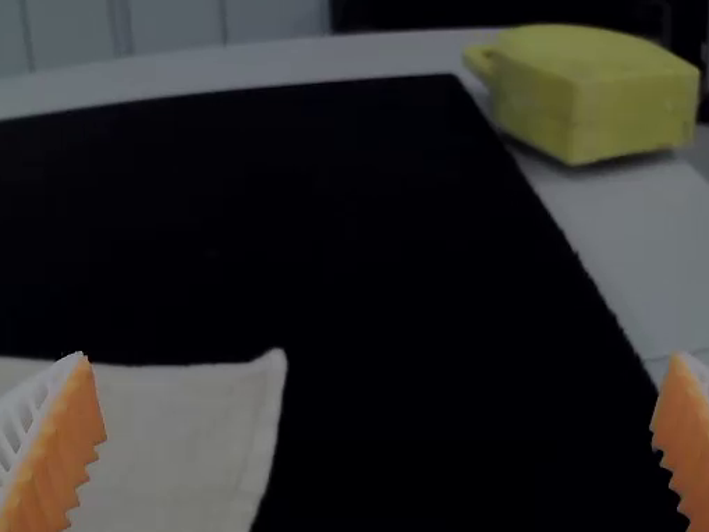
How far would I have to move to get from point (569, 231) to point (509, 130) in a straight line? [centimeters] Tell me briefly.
18.8 cm or so.

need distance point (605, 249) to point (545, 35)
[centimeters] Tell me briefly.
roughly 29.2 cm

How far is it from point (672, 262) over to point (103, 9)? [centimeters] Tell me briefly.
329.0 cm

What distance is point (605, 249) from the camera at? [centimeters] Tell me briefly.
About 55.0 cm from the camera.

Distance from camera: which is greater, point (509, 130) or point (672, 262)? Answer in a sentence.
Point (509, 130) is further away.

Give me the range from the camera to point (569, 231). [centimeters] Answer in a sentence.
I'd estimate 57.5 cm.

